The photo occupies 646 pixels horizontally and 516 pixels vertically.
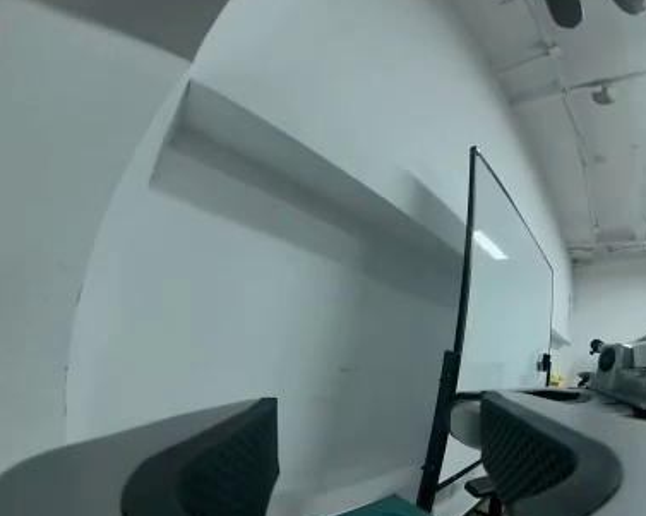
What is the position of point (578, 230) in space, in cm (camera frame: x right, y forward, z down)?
(316.1, 229.4, -41.0)

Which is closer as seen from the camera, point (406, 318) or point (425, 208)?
point (425, 208)

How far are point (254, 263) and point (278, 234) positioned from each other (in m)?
0.089

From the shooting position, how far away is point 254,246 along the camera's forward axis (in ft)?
1.900

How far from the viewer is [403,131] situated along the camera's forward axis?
679mm

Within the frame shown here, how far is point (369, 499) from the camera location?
26.00 inches

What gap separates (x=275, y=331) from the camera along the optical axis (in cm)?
58.5

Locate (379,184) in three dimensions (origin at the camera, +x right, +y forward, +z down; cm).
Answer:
(12.8, 59.1, -17.5)

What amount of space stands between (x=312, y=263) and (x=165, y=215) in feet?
1.117

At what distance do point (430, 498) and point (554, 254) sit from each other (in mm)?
2682

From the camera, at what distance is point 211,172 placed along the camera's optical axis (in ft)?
1.764

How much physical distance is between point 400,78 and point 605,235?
3636mm

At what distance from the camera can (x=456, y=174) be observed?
32.77 inches

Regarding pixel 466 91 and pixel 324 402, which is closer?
pixel 324 402

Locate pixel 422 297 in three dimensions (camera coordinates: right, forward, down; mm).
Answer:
(354, 876, 142)

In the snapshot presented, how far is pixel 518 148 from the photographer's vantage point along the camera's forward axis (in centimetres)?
145.2

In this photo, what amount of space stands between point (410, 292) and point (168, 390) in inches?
28.73

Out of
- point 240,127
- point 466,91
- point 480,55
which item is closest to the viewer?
point 240,127

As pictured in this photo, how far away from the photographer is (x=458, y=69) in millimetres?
986

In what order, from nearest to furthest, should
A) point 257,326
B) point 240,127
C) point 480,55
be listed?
point 240,127 < point 257,326 < point 480,55

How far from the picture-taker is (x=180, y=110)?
43.8 centimetres

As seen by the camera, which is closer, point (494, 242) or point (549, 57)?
point (494, 242)

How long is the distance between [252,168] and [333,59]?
32.1 cm
